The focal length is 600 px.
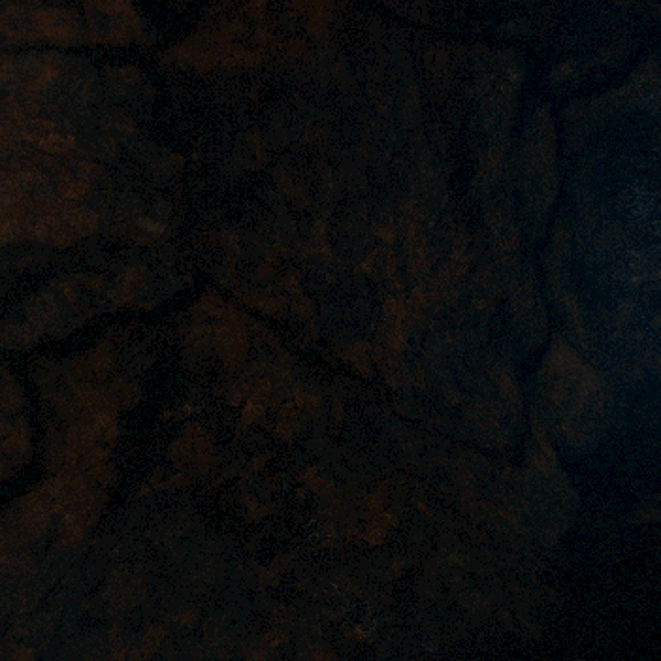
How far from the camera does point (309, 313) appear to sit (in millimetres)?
4183

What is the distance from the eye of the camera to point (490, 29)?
509cm

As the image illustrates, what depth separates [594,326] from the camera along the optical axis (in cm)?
697

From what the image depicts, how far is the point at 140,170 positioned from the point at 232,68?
899 millimetres

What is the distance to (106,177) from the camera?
142 inches

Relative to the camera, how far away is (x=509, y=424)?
5.09 m

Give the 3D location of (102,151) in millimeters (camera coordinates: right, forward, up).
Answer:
(-1330, 3592, 1046)

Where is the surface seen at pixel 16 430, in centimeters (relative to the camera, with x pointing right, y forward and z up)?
(-141, 274, -45)

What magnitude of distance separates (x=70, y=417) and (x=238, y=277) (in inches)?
50.6

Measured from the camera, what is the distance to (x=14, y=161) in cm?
325

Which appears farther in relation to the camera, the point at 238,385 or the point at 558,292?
the point at 558,292

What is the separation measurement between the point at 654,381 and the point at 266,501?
541 cm

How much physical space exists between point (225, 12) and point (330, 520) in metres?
3.13

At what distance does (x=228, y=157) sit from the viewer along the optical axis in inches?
159

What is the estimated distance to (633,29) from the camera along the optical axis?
554 centimetres

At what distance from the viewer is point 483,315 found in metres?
5.67

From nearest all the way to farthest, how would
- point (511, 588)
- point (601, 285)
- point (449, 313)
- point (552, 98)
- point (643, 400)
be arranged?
point (511, 588), point (449, 313), point (552, 98), point (643, 400), point (601, 285)

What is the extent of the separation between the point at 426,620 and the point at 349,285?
8.04ft

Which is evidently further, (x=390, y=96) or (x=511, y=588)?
(x=390, y=96)

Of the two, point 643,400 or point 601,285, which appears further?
point 601,285

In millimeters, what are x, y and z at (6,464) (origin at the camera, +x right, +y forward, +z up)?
(-1424, 2674, -594)

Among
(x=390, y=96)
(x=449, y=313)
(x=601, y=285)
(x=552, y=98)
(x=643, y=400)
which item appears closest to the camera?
(x=390, y=96)

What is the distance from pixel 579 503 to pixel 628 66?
4.23 meters
